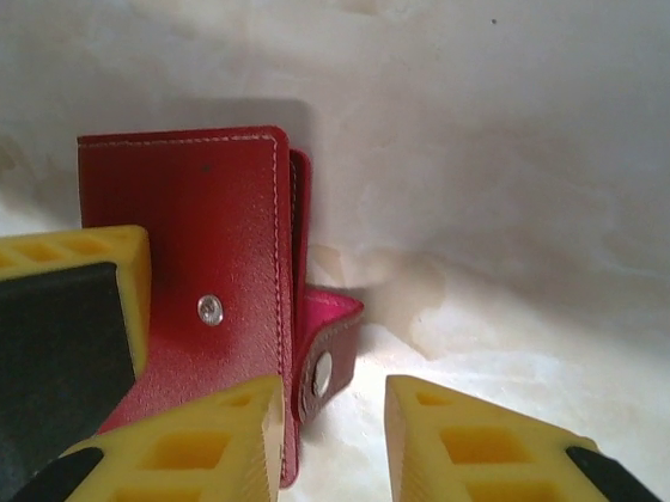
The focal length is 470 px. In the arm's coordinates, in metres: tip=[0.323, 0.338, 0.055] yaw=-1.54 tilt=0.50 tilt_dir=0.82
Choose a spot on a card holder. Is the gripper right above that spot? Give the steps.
Card holder: pixel (206, 227)
Where the gripper would land: (388, 328)
Error right in the picture ≈ -0.048 m
Error up in the picture ≈ 0.028 m
Picture right, in the arm's axes = (cos(yaw), sin(yaw)) = (cos(-1.54), sin(-1.54)) = (0.031, -1.000)
Picture up, in the arm's axes = (-sin(yaw), cos(yaw)) = (1.000, 0.031)
Move = error right · picture right + error up · picture up = -0.048 · (0.031, -1.000) + 0.028 · (1.000, 0.031) = (0.027, 0.049) m
New position = tip + move = (0.323, 0.338) + (0.027, 0.049) = (0.350, 0.387) m
Length of the move = √(0.027² + 0.049²) = 0.056 m
Lined up (within 0.02 m)? 0.056 ≥ 0.02, so no
